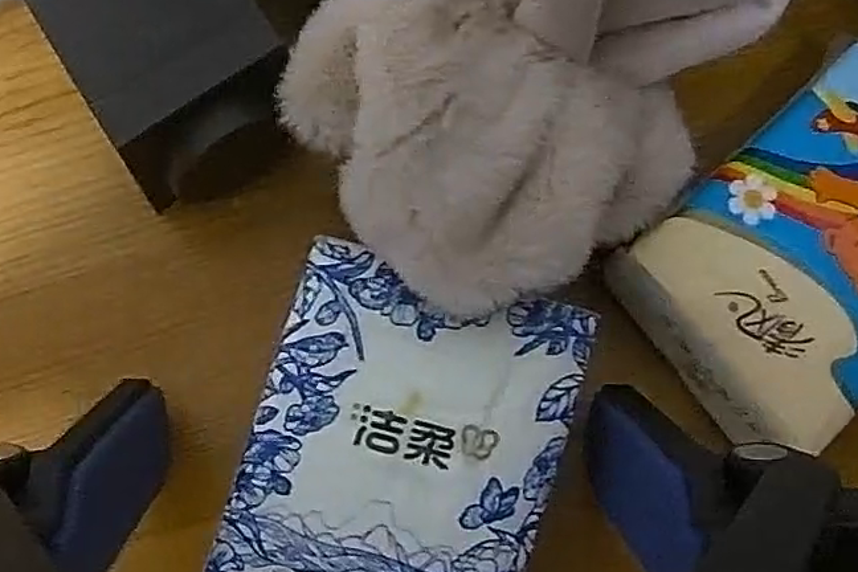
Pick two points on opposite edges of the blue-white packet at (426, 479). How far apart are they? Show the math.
Actual span: about 4.9 cm
Edge pixels: (253, 424), (540, 515)
Span in the image = sqrt((540 - 253)^2 + (515 - 424)^2) = 301 px
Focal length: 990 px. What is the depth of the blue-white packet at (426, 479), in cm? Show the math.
Depth = focal length * actual span / span in the image = 990 * 4.9 / 301 = 16.1 cm
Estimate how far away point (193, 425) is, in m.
0.182
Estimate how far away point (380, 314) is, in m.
0.162
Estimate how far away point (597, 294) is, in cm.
18.3
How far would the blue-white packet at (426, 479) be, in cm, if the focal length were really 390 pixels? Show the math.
Depth = focal length * actual span / span in the image = 390 * 4.9 / 301 = 6.3 cm
